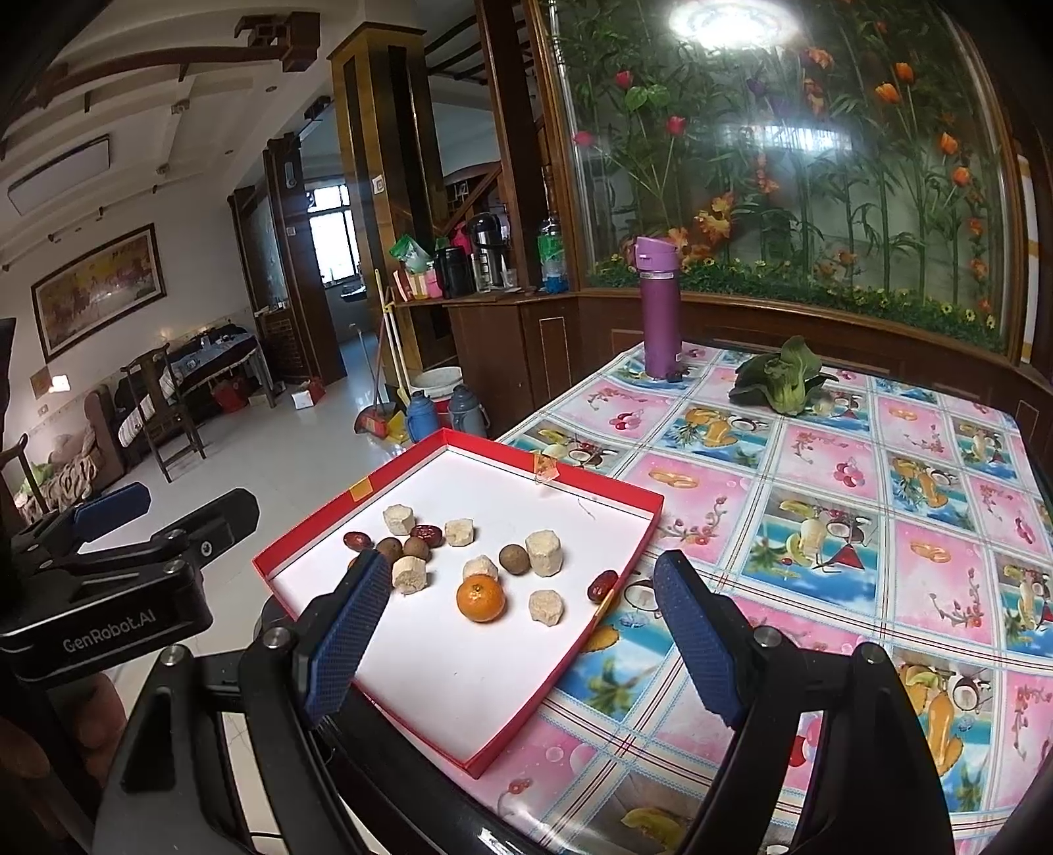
Q1. Compute the depth of the fruit at (480, 598) in camera coordinates. Tell me briefly.
A1. It's about 25.4 centimetres away.

Q2. Compute the depth of the purple bottle in camera coordinates. Tell me briefly.
A2. It's about 52.0 centimetres away.

Q3. How wide do my fingers need to spread to hold the fruit at (480, 598)? Tell me briefly.
A3. My estimate is 3.3 centimetres.

